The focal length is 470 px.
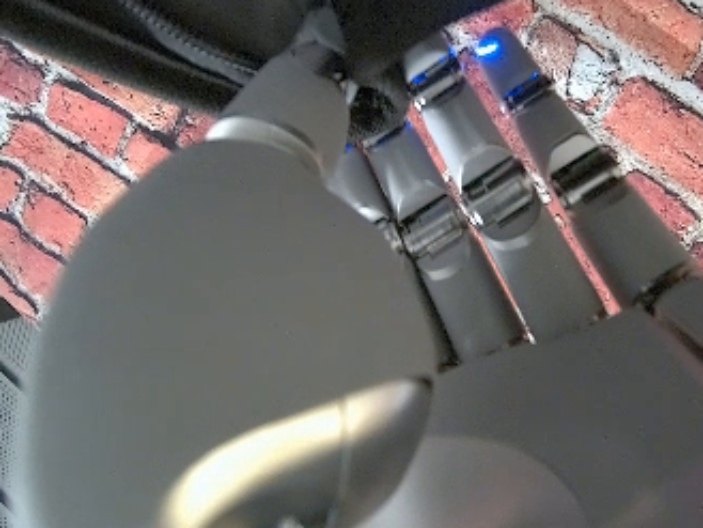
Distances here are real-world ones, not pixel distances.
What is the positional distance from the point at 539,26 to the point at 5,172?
66.0 centimetres

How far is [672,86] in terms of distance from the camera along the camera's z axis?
0.393m

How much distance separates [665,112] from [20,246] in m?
0.785

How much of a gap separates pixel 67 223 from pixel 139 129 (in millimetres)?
157

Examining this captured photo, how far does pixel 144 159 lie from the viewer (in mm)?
619

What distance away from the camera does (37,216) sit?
0.688 metres

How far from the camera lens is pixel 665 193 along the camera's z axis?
41.5 cm

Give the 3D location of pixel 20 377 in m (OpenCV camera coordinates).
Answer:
(-0.873, 0.276, 1.530)

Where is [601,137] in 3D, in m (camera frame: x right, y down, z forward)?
(0.249, -0.115, 0.428)

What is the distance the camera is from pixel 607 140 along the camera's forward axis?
42.6 centimetres

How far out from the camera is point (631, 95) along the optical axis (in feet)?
1.340

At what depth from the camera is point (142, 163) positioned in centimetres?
62.2

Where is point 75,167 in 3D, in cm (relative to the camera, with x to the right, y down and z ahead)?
(-32.2, -11.0, 65.0)

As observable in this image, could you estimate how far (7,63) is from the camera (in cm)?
62.8

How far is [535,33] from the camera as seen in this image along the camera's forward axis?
433 millimetres
